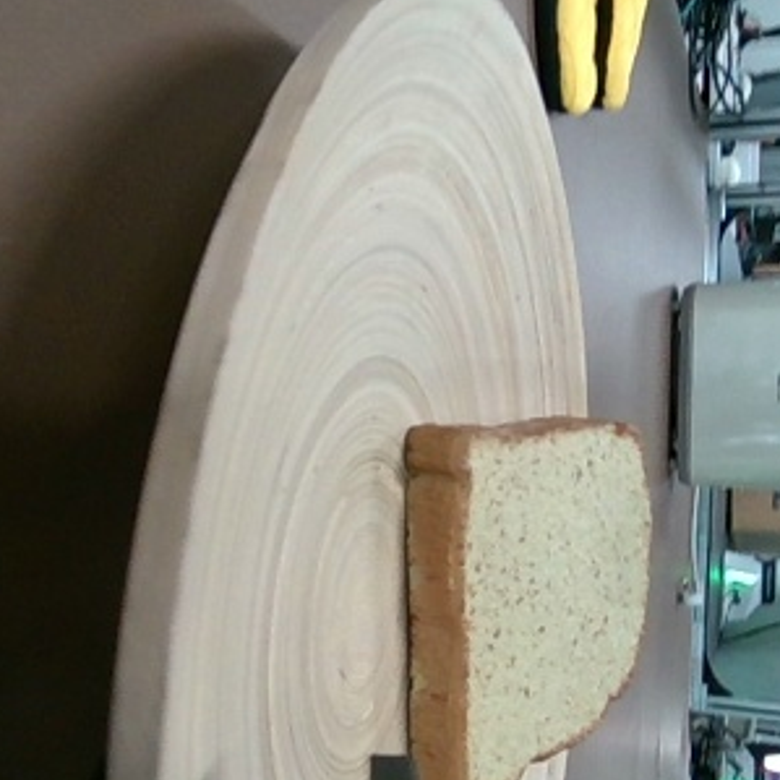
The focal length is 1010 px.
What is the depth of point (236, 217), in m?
0.138
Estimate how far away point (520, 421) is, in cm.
33.6
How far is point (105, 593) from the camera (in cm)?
17.9
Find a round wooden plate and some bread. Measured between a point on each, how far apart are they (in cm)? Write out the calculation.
Round wooden plate: pixel (387, 275), depth ≈ 24.0 cm
Bread: pixel (528, 510), depth ≈ 30.1 cm
Gap in the image plane ≈ 7.6 cm
Depth gap = 30.1 − 24.0 = 6.1 cm
Distance = √(gap in the image plane² + depth gap²) = √(7.6² + 6.1²) = 9.7 cm
